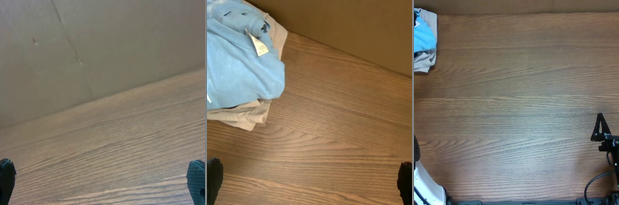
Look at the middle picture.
From the wrist camera, does the T-shirt at (214, 62) show up left or right of the gripper?
(1) left
(2) right
Answer: (1) left
Robot, how far forward along the gripper's axis is the T-shirt at (214, 62) from your fingertips?
(1) 4 inches
(2) 10 inches
(3) 6 inches
Answer: (2) 10 inches
